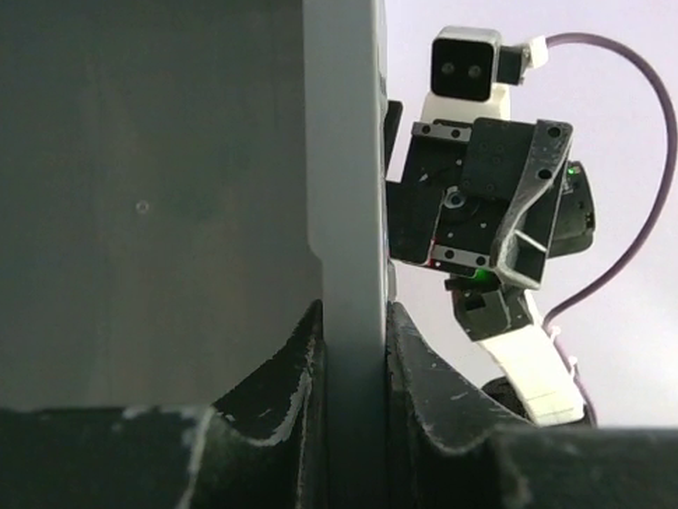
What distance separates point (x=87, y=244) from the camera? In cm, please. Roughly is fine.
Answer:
The depth is 24 centimeters.
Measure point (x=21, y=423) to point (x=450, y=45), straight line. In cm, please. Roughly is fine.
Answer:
35 centimeters
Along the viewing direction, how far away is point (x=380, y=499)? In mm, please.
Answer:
I'd estimate 113 millimeters.
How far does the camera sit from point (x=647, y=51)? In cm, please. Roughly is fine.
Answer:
About 81 centimeters.
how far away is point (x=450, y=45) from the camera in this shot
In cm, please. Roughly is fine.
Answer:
It's 34 centimeters away.
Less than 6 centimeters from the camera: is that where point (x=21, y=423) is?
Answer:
yes
